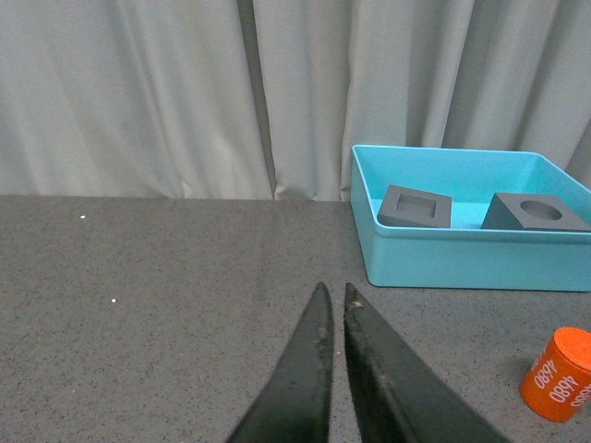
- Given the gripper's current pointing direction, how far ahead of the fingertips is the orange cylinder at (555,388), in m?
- ~0.132m.
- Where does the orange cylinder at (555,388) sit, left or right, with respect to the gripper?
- Right.
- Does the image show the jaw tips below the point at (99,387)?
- No.
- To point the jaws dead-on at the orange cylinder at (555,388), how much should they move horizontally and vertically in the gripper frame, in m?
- Right by 0.224m; down by 0.222m.
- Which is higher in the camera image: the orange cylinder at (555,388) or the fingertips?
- The fingertips.
